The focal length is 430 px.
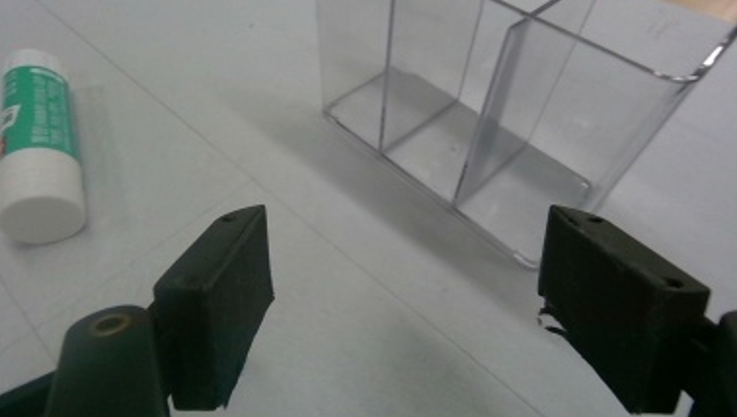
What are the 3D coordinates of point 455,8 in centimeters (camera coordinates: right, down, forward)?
(2.6, -6.0, 12.8)

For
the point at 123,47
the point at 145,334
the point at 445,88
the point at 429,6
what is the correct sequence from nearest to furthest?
1. the point at 145,334
2. the point at 429,6
3. the point at 445,88
4. the point at 123,47

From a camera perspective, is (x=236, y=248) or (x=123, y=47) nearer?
(x=236, y=248)

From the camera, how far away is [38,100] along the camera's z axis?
0.172 metres

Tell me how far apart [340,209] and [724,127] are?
200 millimetres

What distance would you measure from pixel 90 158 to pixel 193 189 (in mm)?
52

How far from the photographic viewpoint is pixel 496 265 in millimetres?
161

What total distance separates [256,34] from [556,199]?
0.189m

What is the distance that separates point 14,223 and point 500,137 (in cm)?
17.3

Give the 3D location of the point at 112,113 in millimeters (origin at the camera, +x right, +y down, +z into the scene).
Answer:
(-124, -46, 204)

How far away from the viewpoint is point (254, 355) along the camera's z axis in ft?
0.452

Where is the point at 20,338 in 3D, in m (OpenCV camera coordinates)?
(-0.115, 0.043, 0.138)

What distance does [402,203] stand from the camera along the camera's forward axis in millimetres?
178

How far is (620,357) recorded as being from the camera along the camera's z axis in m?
0.074

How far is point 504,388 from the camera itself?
0.135 metres

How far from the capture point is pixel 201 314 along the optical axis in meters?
0.066

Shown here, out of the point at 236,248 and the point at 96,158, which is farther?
the point at 96,158

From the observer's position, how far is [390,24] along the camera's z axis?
0.486ft

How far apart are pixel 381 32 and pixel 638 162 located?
0.135 meters

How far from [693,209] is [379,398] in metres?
0.157

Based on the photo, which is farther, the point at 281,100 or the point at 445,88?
the point at 281,100

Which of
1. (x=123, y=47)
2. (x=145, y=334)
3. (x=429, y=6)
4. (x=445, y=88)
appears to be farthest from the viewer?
(x=123, y=47)

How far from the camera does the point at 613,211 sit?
0.179 meters
